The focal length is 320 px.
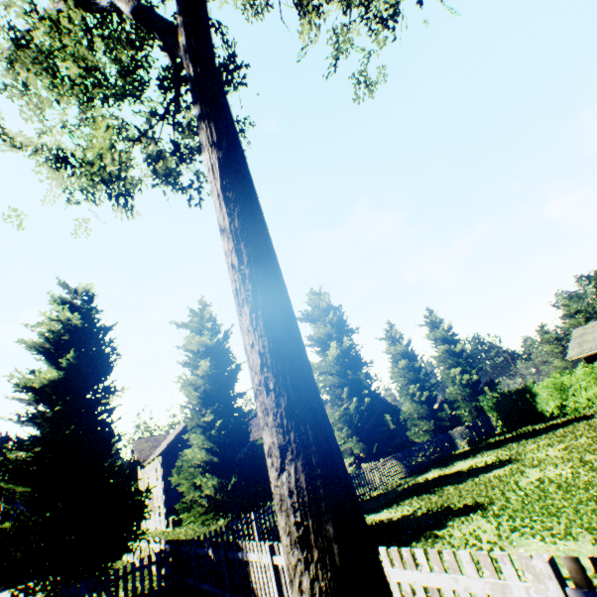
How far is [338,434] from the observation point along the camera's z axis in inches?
800

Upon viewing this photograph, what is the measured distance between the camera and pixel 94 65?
26.4 ft

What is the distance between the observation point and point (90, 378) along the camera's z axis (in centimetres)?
1311

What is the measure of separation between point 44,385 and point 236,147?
40.3 feet

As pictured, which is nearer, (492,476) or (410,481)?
(492,476)

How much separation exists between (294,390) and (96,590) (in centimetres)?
1212

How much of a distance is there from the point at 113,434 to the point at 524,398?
27.5 meters

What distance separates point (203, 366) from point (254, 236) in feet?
47.8

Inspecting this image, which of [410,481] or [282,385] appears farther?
[410,481]

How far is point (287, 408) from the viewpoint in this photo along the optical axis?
2627mm

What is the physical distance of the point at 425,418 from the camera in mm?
25385

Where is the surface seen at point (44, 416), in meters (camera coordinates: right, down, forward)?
(-9.11, 4.22, 11.30)

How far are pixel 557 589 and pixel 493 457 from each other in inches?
660

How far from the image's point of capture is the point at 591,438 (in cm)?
1338

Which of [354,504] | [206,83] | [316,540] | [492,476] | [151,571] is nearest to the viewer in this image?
[316,540]

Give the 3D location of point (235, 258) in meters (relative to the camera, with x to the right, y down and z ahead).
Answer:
(-0.64, -0.41, 3.21)

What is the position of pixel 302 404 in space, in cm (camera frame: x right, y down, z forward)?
(4, 89, 266)

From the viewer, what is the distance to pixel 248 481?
579 inches

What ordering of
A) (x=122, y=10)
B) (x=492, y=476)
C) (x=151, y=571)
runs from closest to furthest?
(x=122, y=10) → (x=151, y=571) → (x=492, y=476)

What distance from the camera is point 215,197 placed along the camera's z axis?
358 cm

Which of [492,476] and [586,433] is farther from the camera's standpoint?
[586,433]

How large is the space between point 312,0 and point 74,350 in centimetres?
1497

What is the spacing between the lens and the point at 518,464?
1272 cm
